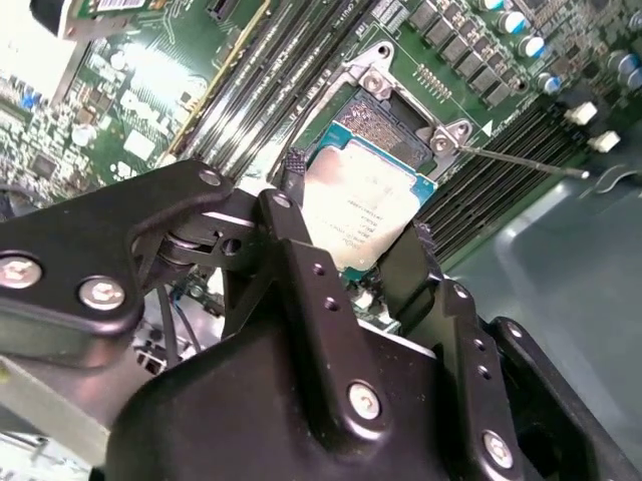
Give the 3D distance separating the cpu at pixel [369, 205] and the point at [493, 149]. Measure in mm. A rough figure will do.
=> 100 millimetres.
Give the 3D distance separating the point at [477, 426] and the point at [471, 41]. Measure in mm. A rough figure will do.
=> 169 millimetres.
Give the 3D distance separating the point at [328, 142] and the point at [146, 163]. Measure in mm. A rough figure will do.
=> 126 millimetres.
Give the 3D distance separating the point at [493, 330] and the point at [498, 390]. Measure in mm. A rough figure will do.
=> 32 millimetres.
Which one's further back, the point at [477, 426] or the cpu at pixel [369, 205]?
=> The cpu at pixel [369, 205].
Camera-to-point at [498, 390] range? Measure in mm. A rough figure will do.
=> 82 millimetres.
